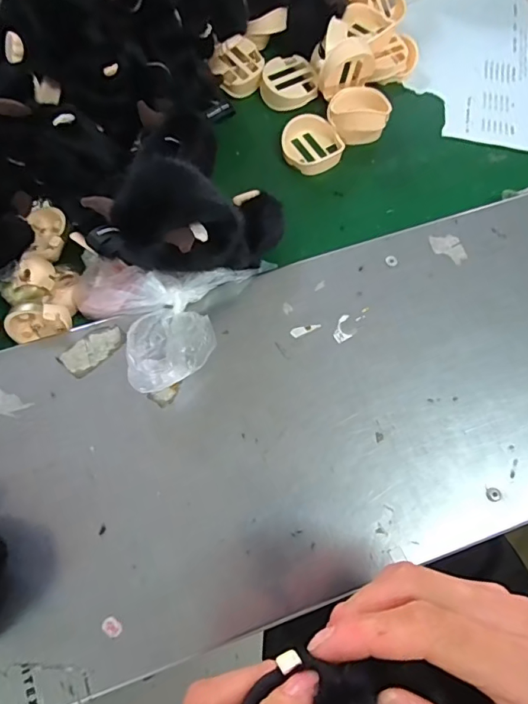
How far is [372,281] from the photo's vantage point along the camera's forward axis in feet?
1.252

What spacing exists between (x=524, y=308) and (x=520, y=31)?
36.4cm

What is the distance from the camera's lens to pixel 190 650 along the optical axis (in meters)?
0.288

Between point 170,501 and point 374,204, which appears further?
point 374,204

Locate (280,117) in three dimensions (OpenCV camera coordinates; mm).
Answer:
(17, -234, 469)

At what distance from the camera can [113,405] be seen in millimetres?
343

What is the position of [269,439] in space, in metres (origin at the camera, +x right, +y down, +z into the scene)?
(0.004, 0.062, 0.334)

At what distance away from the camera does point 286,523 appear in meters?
0.316

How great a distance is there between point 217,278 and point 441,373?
0.604 ft

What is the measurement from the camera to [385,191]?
0.444m

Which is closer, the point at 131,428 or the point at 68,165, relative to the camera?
the point at 131,428

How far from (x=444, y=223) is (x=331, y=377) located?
0.174m

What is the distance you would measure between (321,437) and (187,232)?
6.70 inches

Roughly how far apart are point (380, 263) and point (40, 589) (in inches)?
13.34

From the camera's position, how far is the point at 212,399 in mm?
343

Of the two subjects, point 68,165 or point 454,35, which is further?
point 454,35

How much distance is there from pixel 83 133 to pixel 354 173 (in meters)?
0.241

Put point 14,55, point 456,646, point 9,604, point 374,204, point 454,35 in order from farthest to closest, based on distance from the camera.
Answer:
point 454,35 > point 374,204 > point 14,55 > point 9,604 > point 456,646

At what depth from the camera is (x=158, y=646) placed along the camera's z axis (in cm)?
28.9

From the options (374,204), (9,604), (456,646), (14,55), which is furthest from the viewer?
(374,204)

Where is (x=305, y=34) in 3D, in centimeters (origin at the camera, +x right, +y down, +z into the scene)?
(4.2, -32.0, 47.5)

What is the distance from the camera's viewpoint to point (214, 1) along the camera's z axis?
0.388m

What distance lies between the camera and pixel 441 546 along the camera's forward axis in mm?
314
